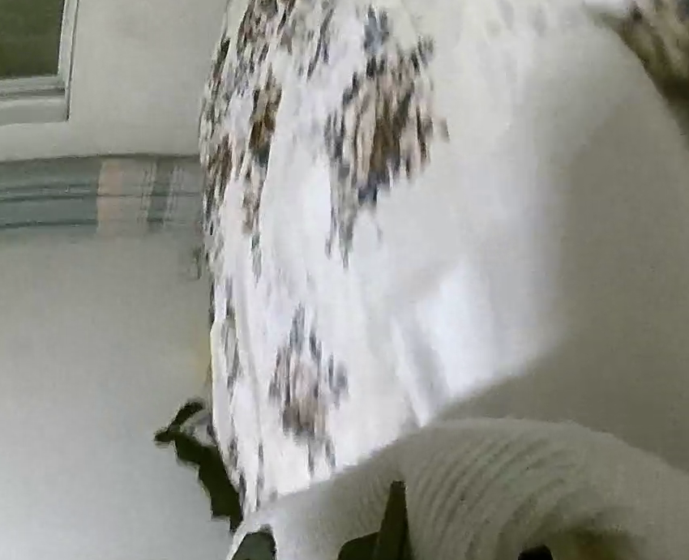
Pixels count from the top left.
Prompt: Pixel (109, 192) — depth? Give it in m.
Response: Roughly 1.75 meters

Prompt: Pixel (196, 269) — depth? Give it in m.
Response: Roughly 2.13 meters

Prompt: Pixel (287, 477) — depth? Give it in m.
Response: Roughly 0.73 meters

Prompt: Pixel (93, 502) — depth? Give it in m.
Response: Roughly 1.63 meters

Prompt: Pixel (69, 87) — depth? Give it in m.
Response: Roughly 1.45 meters

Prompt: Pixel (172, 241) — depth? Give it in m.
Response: Roughly 2.12 meters

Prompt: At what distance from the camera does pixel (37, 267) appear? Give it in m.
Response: Roughly 1.89 meters

